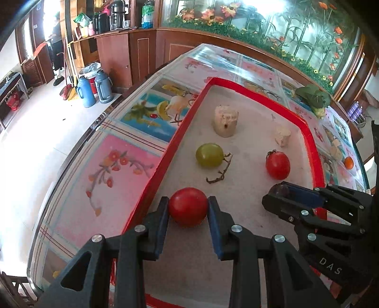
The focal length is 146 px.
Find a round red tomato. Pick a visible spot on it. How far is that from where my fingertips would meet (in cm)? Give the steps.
Where the fingertips would meet: at (187, 200), depth ≈ 13.1 cm
Round red tomato: at (188, 207), depth ≈ 10.0 cm
Forward = object depth - fingertip depth = 10.0 - 13.1 = -3.1 cm
Right of the fingertips ≈ 0.1 cm
Down from the fingertips ≈ -0.3 cm
Total distance = √(forward² + right² + down²) = √((-3.1)² + 0.1² + (-0.3)²) = 3.1 cm
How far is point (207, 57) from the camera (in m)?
0.329
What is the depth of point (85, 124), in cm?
108.1
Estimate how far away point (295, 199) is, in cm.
11.7
